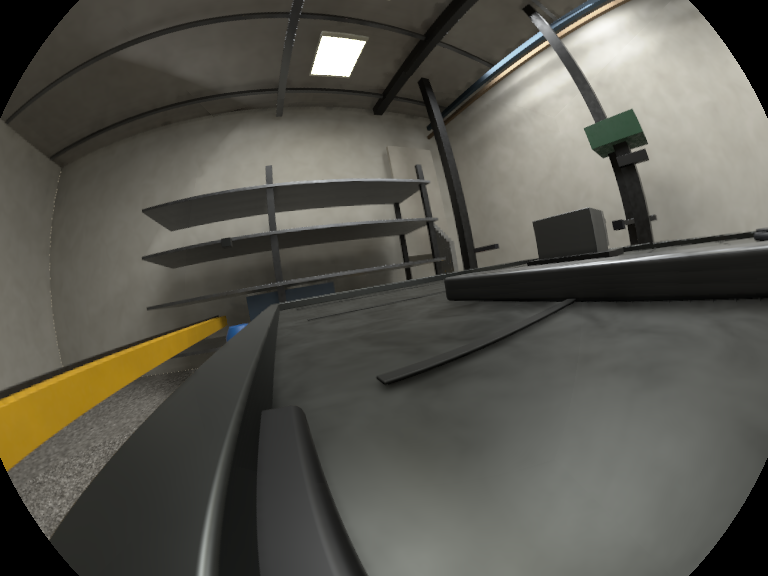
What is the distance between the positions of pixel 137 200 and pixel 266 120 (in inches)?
108.99

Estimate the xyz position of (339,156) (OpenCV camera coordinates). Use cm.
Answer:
(-81.6, -241.3, 416.7)

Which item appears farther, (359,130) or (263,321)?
(359,130)

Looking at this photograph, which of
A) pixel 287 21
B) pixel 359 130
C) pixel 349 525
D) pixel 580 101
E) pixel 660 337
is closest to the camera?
pixel 349 525

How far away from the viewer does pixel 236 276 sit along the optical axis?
346.2cm

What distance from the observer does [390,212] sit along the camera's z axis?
178.44 inches

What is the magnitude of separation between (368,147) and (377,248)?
204.7 cm

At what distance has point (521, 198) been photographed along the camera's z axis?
3.67m

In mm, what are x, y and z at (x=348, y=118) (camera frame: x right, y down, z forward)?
(-710, -3391, 4246)

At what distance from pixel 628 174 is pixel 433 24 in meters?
3.23

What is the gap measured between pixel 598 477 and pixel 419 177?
141.55 inches

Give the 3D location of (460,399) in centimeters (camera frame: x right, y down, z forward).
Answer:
(2.8, 4.1, 8.5)

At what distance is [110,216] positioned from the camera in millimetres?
2420

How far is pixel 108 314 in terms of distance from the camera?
2421mm

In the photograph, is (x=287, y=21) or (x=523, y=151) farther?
(x=523, y=151)

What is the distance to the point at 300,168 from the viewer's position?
388.5cm

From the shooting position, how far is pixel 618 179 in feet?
5.46

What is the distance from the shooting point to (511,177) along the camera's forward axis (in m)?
3.74

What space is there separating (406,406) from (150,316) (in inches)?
183.39

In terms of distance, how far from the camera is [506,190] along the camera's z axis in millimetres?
3921

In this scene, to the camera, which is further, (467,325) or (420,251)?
(420,251)

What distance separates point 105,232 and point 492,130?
7298 millimetres

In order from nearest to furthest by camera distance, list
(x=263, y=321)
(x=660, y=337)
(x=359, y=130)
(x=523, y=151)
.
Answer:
(x=660, y=337), (x=263, y=321), (x=523, y=151), (x=359, y=130)
